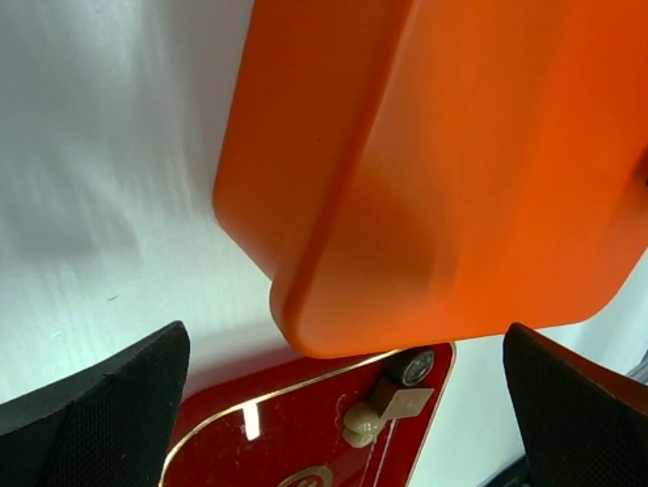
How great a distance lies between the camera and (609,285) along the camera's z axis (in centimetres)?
21.8

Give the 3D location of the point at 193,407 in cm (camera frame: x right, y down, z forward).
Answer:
(-5.1, 6.4, 20.1)

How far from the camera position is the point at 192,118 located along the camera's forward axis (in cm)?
15.8

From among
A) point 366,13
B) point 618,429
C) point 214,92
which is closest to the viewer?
point 618,429

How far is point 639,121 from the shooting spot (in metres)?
0.167

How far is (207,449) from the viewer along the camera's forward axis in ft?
0.748

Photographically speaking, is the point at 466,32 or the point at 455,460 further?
the point at 455,460

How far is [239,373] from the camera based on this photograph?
0.220 metres

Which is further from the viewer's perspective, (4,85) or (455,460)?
(455,460)

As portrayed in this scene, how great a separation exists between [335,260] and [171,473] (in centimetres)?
14.9

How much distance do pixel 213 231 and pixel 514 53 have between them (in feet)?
0.360

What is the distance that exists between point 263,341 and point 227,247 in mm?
52

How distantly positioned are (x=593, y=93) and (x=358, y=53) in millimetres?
78

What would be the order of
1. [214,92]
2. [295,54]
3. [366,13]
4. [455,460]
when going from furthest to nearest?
[455,460] > [214,92] > [295,54] > [366,13]

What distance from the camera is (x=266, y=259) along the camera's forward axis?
0.149m

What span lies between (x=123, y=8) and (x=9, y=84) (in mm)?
33

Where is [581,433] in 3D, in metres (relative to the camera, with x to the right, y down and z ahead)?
(0.050, 0.037, 0.095)

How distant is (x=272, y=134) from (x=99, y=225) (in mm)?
59

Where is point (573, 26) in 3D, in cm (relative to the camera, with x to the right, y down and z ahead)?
(6.4, -5.5, 13.0)

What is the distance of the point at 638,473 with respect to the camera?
0.248 ft

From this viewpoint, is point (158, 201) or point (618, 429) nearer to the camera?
point (618, 429)

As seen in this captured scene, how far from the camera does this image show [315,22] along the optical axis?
0.128 m

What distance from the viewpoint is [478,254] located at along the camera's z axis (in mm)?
156
